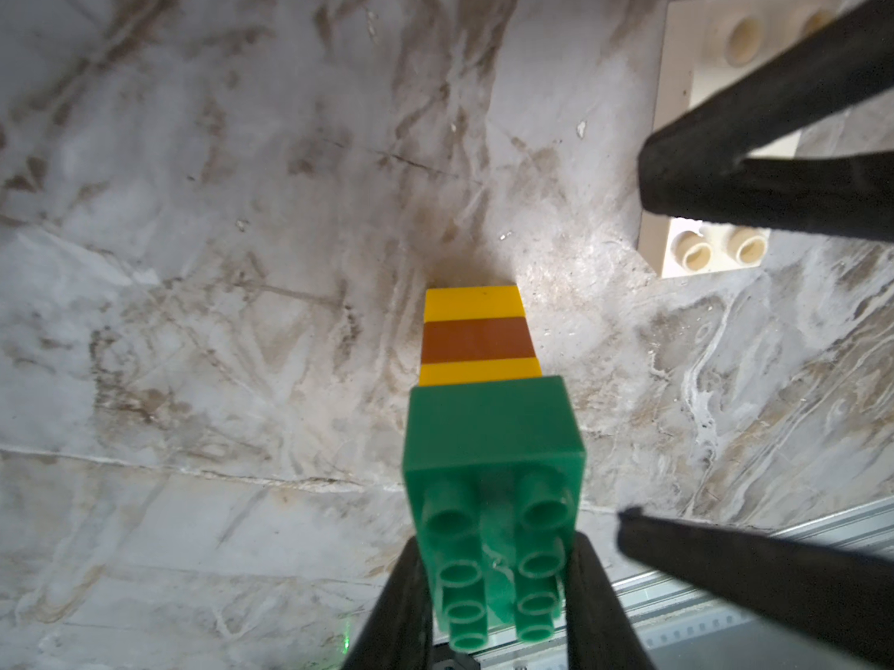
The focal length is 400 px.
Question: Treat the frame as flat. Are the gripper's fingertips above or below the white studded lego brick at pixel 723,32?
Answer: Below

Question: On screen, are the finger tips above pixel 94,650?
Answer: Yes

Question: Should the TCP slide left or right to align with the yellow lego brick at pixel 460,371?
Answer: Left

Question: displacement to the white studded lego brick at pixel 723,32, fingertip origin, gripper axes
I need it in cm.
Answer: 5.0 centimeters right, 10.4 centimeters up, 4.4 centimeters forward

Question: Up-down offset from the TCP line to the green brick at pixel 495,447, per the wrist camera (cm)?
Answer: 4.0 centimeters up

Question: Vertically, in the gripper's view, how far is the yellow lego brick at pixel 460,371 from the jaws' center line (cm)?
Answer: 3.3 centimeters up

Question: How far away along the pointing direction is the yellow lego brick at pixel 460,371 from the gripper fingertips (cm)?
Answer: 2.5 centimeters

